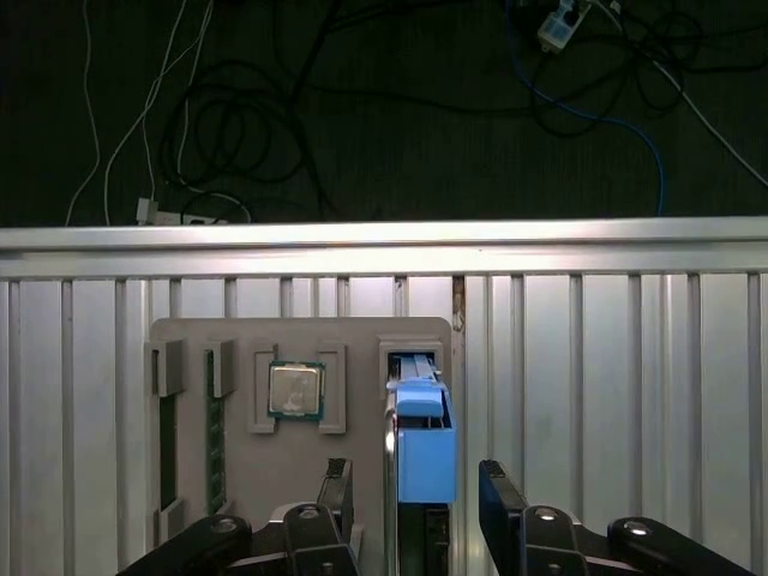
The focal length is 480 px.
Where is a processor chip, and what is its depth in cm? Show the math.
Pixel: (294, 391)
Endpoints: (295, 417), (297, 362)
Span in the image = sqrt((297 - 295)^2 + (417 - 362)^2) = 55 px
Physical span ≈ 3.6 cm
Depth = focal length * physical span / span in the image = 480 * 3.6 / 55 = 31.4 cm
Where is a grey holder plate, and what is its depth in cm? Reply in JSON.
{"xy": [239, 343], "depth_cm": 32.2}
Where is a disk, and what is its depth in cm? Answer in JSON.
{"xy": [423, 432], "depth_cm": 16.8}
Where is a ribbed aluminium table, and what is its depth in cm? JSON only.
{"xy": [624, 360], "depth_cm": 32.4}
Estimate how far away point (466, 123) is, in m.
1.165
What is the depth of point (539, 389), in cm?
32.6
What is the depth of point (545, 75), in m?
1.158
